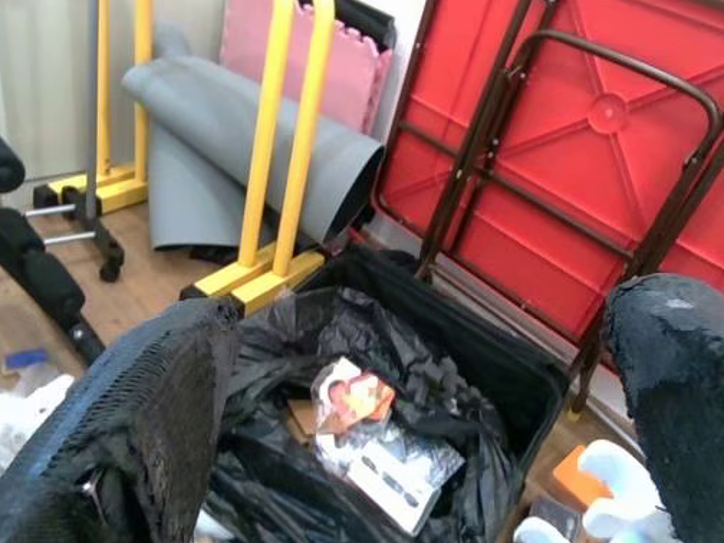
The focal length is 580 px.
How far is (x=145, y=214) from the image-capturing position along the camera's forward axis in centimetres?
150.4

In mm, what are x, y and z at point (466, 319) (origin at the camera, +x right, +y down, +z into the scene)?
(173, 80, 979)

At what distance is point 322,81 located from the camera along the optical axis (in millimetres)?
1092

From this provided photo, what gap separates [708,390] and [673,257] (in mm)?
1035

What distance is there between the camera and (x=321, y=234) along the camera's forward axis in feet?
4.257

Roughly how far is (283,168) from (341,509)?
0.706 meters

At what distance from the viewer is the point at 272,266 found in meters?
1.399

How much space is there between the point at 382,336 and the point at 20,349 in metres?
0.673

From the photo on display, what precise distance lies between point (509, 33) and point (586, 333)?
558 millimetres

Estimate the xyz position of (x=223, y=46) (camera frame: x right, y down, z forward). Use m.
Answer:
(-0.379, -0.616, 1.599)

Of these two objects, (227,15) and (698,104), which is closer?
(698,104)

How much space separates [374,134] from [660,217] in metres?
0.687

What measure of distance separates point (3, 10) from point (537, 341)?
130.6 centimetres

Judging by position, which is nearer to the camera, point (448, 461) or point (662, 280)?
point (662, 280)

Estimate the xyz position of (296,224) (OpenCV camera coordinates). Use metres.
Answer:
(-0.142, -0.102, 1.280)

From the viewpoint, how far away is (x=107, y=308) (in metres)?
1.219

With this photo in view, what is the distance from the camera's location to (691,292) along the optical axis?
0.289ft

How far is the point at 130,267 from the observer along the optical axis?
133.1 centimetres

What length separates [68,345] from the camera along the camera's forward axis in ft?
3.672

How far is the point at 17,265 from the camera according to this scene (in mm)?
943

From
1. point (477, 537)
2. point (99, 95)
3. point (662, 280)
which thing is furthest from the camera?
point (99, 95)

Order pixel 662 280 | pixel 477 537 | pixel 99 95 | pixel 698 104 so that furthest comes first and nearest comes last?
pixel 99 95 > pixel 698 104 > pixel 477 537 > pixel 662 280

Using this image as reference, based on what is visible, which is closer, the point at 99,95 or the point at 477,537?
the point at 477,537
